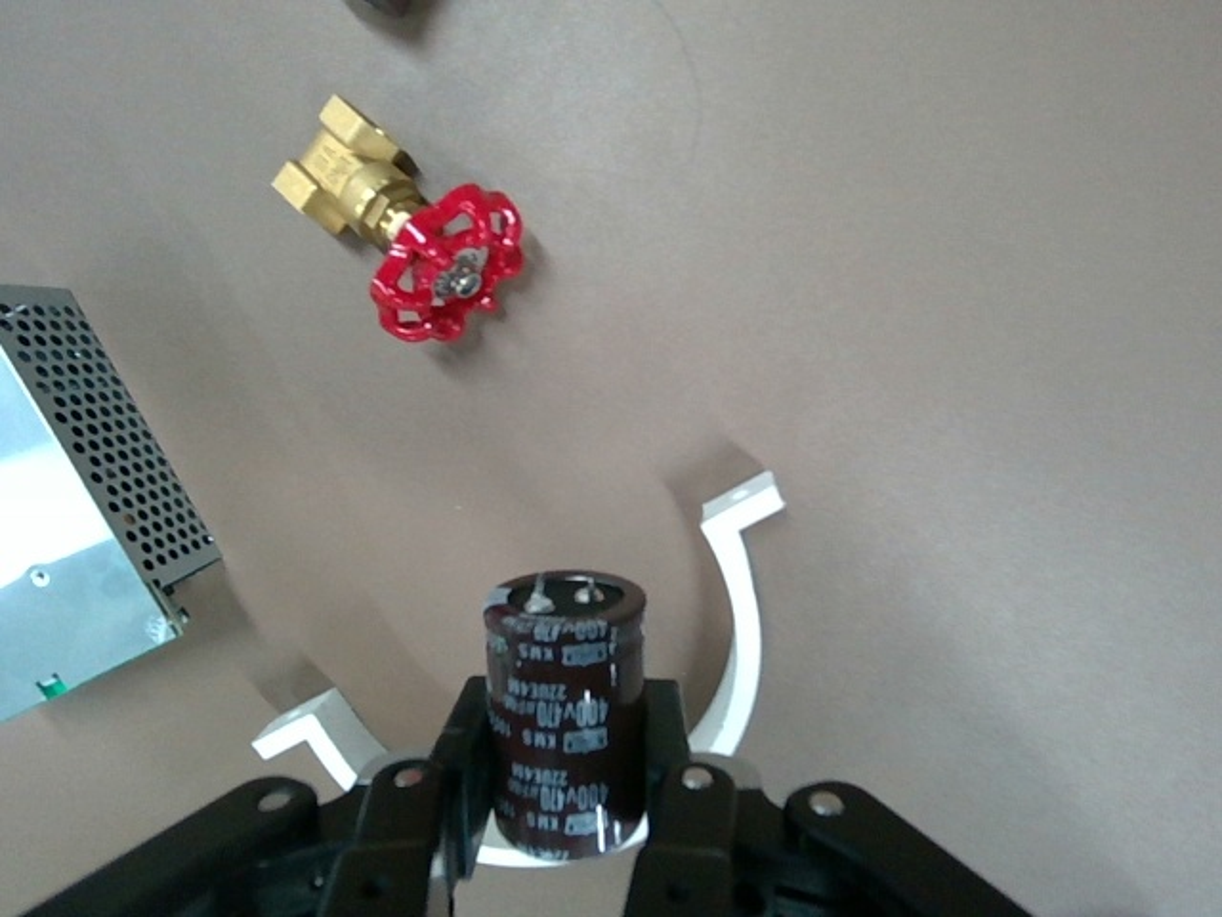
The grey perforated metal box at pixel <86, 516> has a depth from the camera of 9.0 inches.
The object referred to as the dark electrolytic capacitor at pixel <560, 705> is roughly 2.0 inches long.
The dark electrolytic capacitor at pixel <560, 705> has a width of 1.1 inches.
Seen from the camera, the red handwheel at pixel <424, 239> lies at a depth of 7.7 inches.
